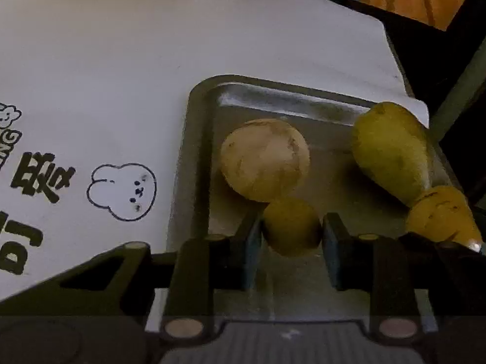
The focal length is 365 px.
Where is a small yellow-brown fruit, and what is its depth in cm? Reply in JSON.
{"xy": [292, 226], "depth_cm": 13.4}
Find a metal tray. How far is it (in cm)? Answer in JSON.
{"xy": [210, 108], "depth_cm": 25.1}
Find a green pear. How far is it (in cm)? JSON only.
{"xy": [392, 159], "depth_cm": 22.8}
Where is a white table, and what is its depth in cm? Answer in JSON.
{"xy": [131, 48], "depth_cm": 27.9}
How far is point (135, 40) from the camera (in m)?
0.291
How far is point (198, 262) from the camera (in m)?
0.084
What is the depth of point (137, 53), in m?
0.279
